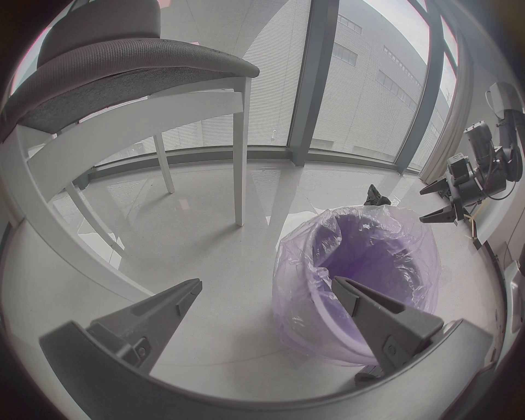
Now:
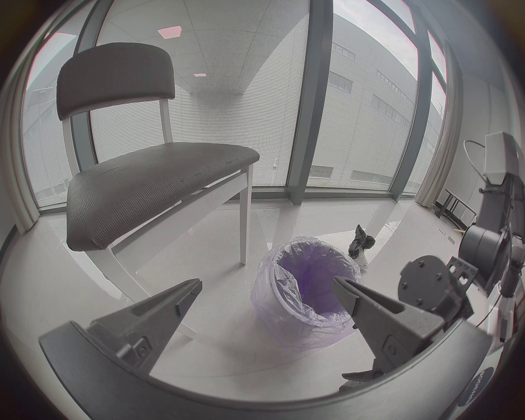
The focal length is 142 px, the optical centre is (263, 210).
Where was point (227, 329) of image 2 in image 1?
[220, 304]
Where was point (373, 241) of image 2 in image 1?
[388, 203]
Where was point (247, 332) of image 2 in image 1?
[245, 308]
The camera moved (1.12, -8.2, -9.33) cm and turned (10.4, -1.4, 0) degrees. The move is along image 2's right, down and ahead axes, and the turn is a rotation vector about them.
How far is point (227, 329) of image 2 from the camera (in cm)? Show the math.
Match in image 1: (220, 304)
Lens distortion: too large to triangulate
Estimated depth ≈ 35.8 cm
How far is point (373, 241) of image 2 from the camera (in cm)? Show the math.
Match in image 1: (388, 203)
Lens distortion: too large to triangulate
Estimated depth ≈ 51.7 cm
